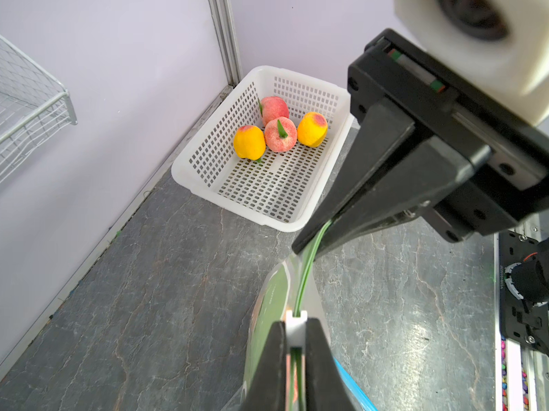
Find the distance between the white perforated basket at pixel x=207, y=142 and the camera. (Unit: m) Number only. 0.475
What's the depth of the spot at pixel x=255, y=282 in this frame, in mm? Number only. 430
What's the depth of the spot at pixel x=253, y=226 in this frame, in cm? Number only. 48.1
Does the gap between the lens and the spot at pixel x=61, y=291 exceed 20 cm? Yes
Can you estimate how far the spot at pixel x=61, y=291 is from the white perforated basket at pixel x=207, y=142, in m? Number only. 0.371
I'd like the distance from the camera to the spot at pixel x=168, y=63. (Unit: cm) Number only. 51.2
